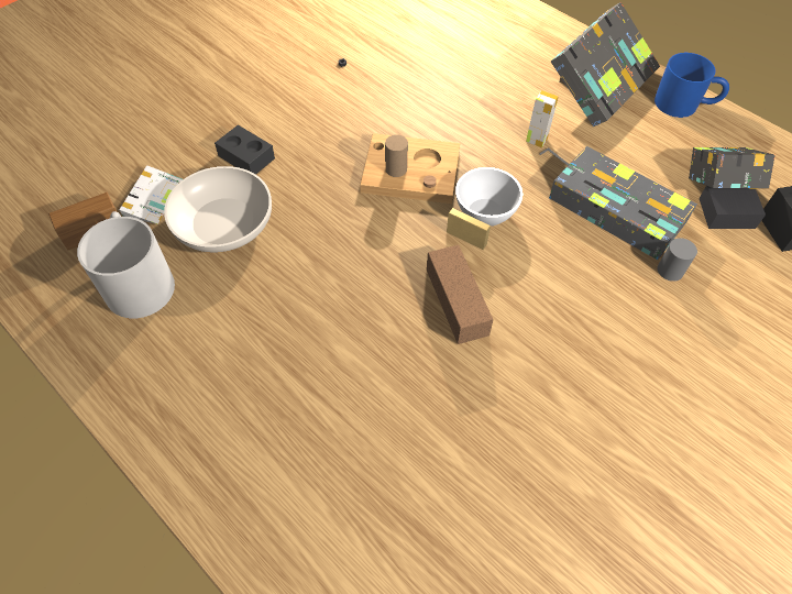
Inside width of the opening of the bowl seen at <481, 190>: 86 millimeters
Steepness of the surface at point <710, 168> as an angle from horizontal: 90 degrees
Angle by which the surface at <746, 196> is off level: 0 degrees
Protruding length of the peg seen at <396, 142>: 53 millimeters
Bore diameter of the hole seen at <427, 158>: 41 millimeters
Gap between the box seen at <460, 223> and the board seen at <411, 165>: 44 millimeters
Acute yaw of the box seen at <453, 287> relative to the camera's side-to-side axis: 72 degrees
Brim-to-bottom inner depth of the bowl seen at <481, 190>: 42 millimeters
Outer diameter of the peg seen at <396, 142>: 32 millimeters
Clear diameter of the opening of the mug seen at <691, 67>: 68 millimeters
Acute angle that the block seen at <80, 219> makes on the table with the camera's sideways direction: 29 degrees
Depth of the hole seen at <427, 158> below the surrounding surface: 8 millimeters
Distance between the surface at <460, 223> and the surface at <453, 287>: 113 millimeters
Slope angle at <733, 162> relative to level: 53 degrees
